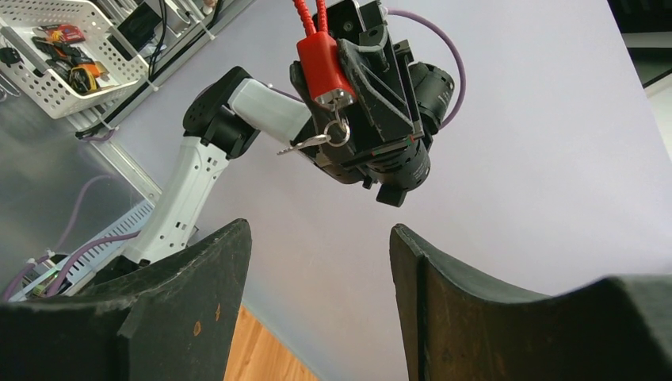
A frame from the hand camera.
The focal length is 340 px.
the point at <406, 23> range from camera (cm):
61.1
the point at <429, 335> camera depth (cm):
8.8
the point at <478, 240> distance from viewpoint (cm):
77.4
the point at <427, 302> distance from viewpoint (cm):
9.1
the point at <181, 294> camera depth (cm):
8.2
